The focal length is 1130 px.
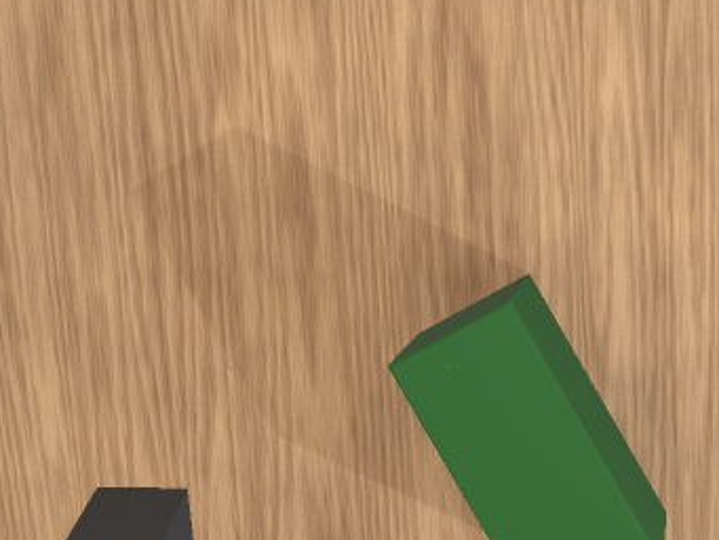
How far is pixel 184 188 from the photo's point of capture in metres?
0.30

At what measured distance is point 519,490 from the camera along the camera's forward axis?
0.26 m

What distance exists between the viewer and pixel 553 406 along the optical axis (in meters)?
0.25

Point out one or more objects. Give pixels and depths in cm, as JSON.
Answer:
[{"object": "block", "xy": [534, 450], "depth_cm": 25.5}]

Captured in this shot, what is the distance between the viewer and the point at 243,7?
287 mm

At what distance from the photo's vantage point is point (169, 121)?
0.981 feet

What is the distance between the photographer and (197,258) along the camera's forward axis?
304mm
